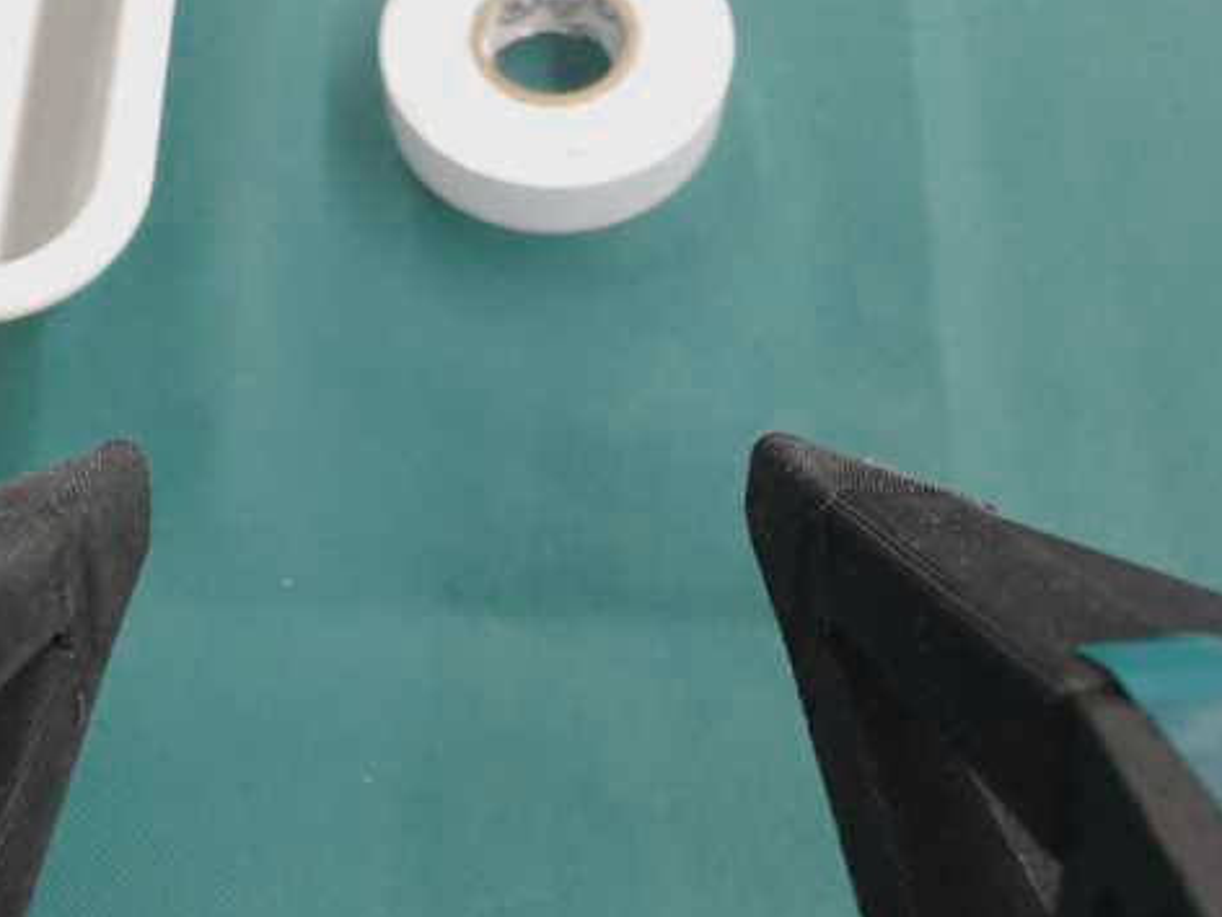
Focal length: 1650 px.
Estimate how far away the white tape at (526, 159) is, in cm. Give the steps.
True span ≈ 7.4 cm
Edge pixels: (381, 67), (731, 67)
Span in pixels = 731 − 381 = 350 px
Depth = focal length × true span ÷ span in pixels = 1650 × 7.4 ÷ 350 = 34.9 cm
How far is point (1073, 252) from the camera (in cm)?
34.9
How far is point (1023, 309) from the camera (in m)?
0.344
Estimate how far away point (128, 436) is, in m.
0.340
